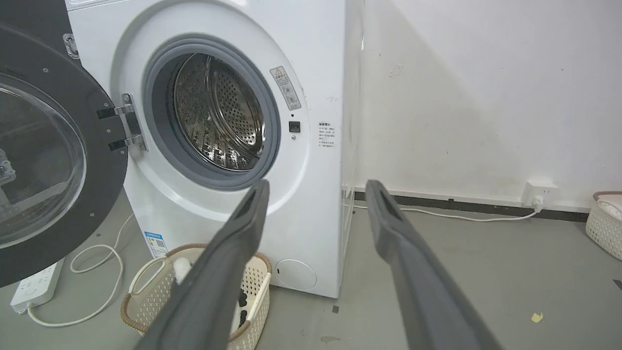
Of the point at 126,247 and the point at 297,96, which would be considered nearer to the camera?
the point at 297,96

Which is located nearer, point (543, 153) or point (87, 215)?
point (87, 215)

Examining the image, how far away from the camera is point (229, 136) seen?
84.1cm

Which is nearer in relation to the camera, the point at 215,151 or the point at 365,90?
the point at 215,151

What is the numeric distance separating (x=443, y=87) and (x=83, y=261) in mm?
1390

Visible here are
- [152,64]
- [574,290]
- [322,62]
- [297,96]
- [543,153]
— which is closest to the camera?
[322,62]

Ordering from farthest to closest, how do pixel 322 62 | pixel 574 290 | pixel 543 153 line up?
pixel 543 153
pixel 574 290
pixel 322 62

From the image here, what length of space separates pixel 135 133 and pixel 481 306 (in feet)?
3.22

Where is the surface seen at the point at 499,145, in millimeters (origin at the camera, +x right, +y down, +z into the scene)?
(679, -106, 855)

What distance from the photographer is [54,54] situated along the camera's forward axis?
0.41 m

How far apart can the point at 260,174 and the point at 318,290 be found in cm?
34.5

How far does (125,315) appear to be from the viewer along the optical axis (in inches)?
18.35

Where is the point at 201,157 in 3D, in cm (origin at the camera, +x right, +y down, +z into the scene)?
(-29.8, -4.8, 65.8)

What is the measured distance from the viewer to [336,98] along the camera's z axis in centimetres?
41.1

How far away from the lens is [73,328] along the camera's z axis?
0.59 m

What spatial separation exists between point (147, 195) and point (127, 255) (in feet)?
1.18

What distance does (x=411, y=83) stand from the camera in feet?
2.75

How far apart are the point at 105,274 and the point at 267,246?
0.59 metres

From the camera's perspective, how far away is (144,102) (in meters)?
0.54

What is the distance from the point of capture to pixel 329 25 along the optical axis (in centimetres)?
36.8

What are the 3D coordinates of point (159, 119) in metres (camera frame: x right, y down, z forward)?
(-0.361, -0.133, 0.570)

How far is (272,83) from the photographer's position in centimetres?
44.8

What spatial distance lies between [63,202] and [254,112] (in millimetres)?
523
